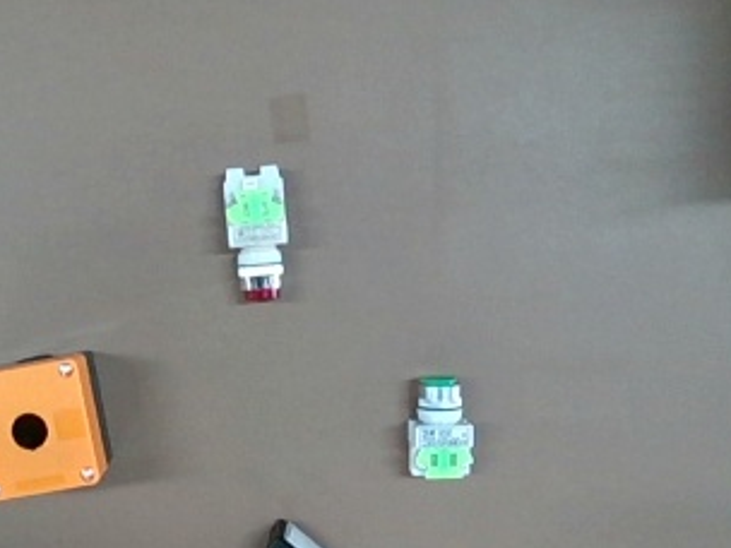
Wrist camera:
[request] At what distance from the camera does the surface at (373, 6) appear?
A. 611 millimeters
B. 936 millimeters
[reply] A
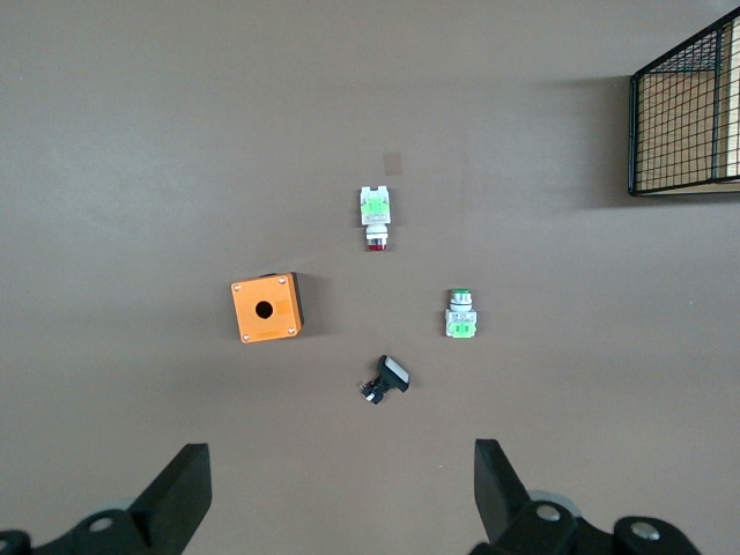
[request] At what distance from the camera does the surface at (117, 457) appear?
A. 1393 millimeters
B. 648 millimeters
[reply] B
